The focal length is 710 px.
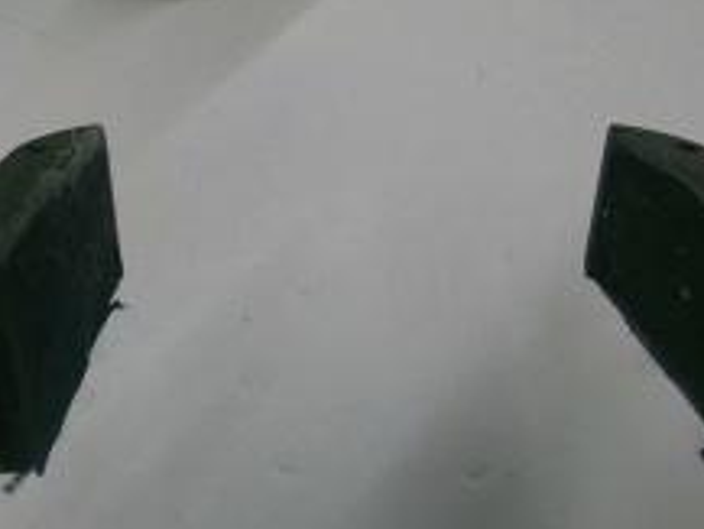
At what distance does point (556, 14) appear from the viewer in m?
0.199

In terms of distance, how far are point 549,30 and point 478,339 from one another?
9.9 centimetres

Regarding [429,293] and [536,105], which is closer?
[429,293]

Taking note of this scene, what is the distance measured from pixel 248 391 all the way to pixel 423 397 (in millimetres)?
38

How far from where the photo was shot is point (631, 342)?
138 millimetres

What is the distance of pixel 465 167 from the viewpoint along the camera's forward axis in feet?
0.570

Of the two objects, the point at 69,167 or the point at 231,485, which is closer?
the point at 69,167

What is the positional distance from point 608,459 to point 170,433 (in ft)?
0.284

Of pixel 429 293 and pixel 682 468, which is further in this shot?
pixel 429 293

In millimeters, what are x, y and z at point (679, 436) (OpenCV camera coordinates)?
(57, 30, 127)

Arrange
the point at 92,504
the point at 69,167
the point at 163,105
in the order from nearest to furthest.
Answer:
the point at 69,167 → the point at 92,504 → the point at 163,105

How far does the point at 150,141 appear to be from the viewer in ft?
0.689

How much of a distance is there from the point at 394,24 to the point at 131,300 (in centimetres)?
11.5

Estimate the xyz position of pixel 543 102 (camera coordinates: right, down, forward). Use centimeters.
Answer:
(4.9, -4.2, 18.0)

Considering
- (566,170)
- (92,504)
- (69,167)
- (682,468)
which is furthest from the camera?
(566,170)

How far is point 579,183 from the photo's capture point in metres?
0.163

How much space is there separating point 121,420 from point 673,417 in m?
0.111

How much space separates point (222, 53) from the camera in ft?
0.747

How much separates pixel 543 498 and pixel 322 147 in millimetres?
105

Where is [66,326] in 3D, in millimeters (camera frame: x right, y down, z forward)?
(-37, 8, 91)

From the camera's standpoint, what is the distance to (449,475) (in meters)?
0.132

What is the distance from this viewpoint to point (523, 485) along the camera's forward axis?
0.420 feet

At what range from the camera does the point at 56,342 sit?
0.087 meters
